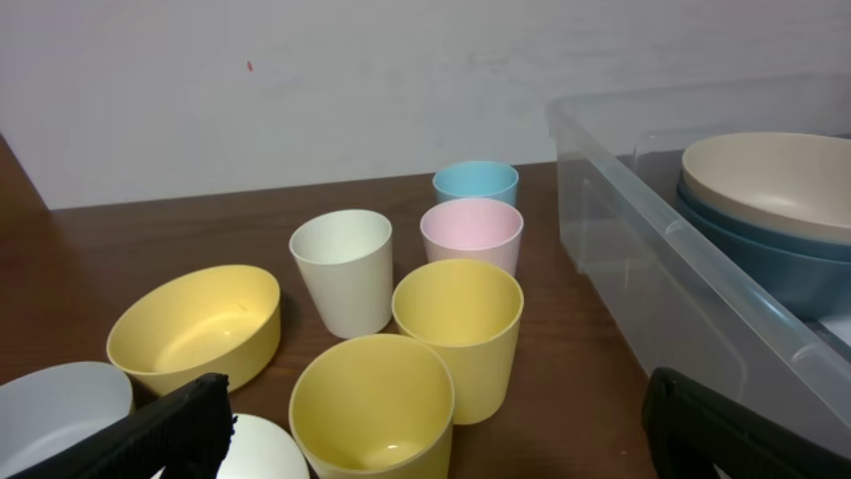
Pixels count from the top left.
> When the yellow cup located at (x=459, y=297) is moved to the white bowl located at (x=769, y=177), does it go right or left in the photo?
right
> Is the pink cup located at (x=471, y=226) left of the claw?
no
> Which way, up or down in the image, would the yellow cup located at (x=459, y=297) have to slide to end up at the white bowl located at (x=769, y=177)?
up
